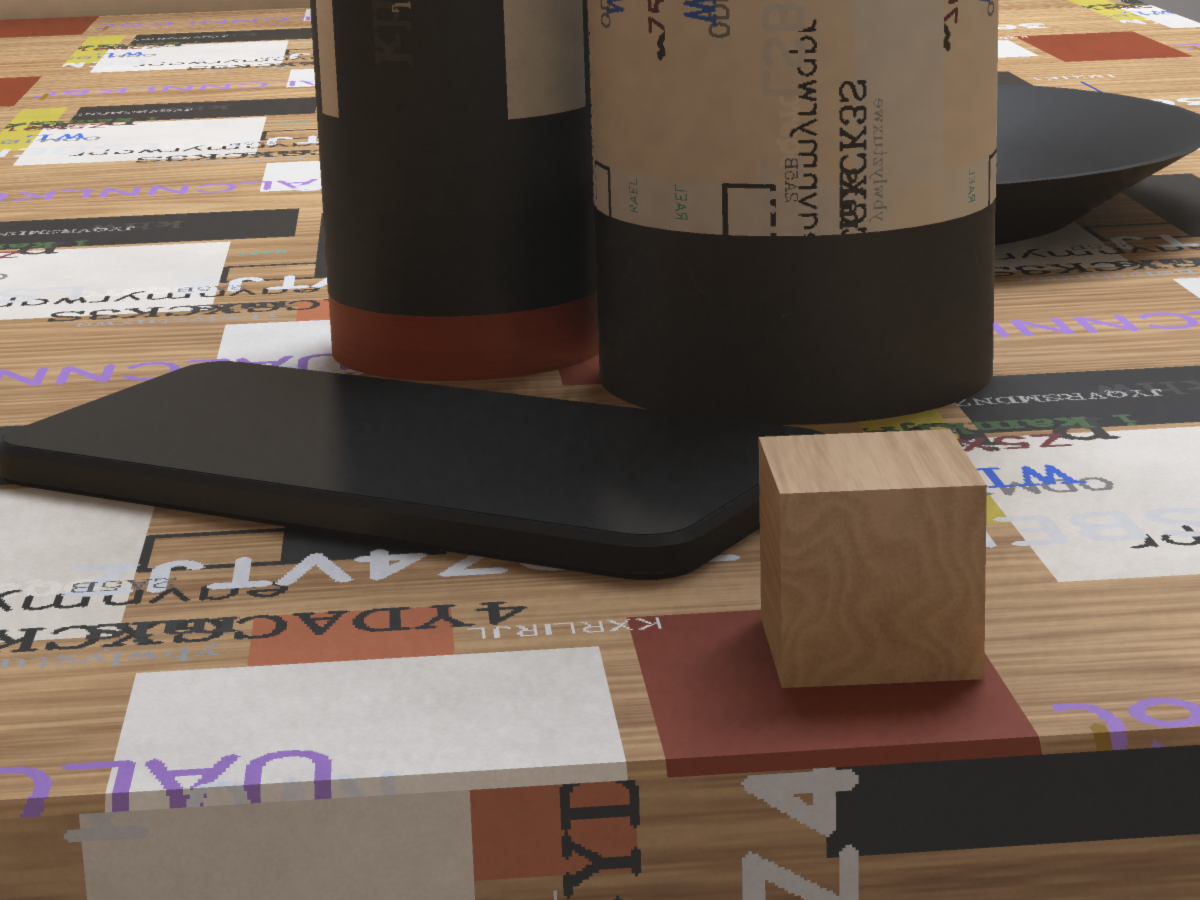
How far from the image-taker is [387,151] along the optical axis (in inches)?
22.00

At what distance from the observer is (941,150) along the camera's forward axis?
52.1 cm

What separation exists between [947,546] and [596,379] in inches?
7.77

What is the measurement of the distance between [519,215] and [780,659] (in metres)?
0.201

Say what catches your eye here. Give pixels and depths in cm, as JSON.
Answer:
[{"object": "cube", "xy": [872, 558], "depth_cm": 38.0}]

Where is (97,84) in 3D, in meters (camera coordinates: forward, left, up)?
(1.066, 0.212, 0.154)

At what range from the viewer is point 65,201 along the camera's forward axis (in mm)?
803

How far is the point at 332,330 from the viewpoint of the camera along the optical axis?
592 mm

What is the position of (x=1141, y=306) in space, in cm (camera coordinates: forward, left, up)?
(62.0, -13.3, 3.5)

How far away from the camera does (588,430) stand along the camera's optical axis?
1.632 ft

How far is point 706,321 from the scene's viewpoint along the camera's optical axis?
0.526 metres

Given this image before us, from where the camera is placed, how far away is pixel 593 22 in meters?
0.537

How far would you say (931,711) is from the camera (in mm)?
375

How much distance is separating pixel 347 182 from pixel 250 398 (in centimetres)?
6.6

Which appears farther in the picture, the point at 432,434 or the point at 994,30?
the point at 994,30

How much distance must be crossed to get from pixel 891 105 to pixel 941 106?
0.013 metres

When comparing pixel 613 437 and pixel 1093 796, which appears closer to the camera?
pixel 1093 796

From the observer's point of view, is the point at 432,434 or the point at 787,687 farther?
the point at 432,434
